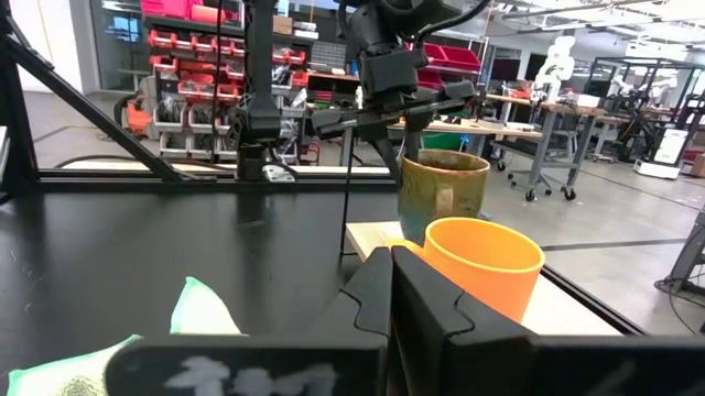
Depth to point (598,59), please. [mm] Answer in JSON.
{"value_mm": 4806}
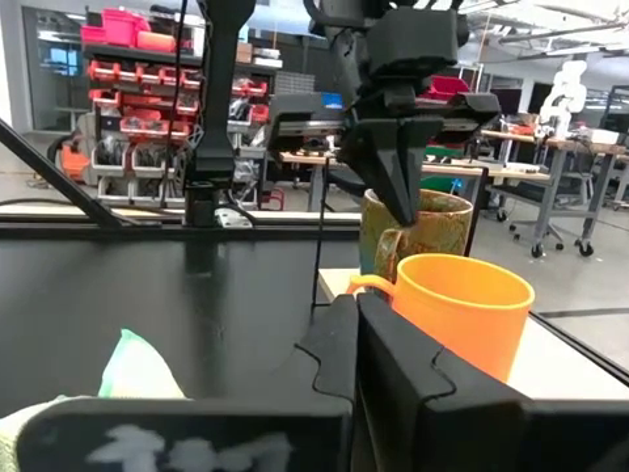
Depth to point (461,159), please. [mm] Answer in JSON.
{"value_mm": 2968}
